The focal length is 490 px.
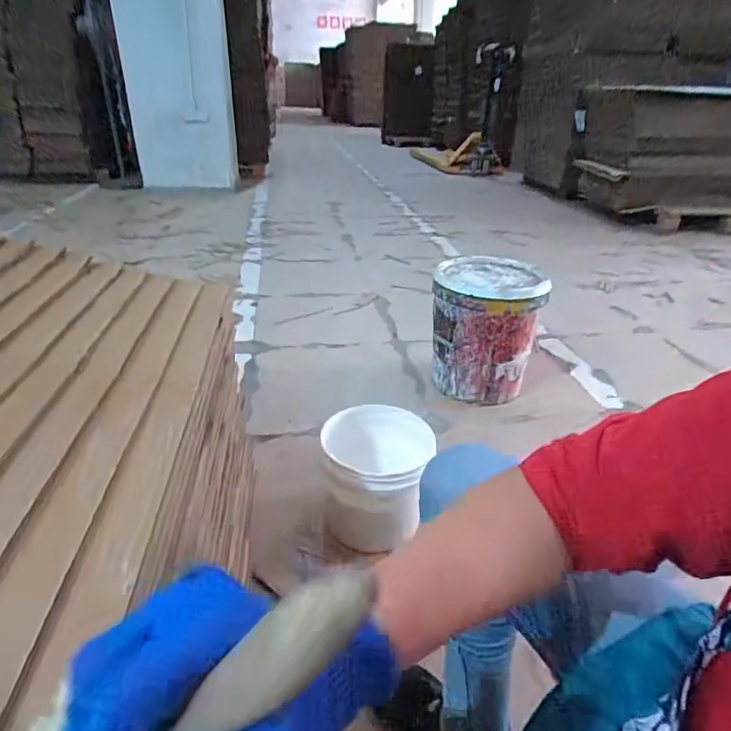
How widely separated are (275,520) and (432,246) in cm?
204.1

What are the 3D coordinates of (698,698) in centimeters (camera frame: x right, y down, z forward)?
(14.1, 14.1, 20.9)

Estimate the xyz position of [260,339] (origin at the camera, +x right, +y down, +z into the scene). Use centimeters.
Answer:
(-34.9, -8.4, 163.2)

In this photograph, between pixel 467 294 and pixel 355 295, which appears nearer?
pixel 467 294

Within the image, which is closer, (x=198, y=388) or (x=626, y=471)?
(x=626, y=471)

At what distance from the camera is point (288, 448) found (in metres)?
1.159

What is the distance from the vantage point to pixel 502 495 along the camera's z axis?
321mm

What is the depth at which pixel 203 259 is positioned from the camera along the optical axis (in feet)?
7.725

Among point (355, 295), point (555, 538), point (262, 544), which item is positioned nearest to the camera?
point (555, 538)

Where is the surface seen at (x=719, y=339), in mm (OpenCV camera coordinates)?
(1338, -96, 1868)

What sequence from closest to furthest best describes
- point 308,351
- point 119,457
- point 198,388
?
point 119,457, point 198,388, point 308,351

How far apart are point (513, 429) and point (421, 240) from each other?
170.3 cm

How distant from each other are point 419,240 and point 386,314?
40.58 inches

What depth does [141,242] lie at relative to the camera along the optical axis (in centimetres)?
224.5

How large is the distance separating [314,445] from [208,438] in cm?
67.9

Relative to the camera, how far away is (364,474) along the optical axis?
83.0cm

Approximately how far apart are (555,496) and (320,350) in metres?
1.275

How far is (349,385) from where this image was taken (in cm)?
144.6

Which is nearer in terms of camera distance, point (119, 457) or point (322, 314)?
point (119, 457)

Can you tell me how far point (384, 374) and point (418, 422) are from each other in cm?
56.6

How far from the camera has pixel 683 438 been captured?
278 mm

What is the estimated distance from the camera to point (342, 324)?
1721mm

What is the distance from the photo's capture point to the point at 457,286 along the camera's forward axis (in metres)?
1.238
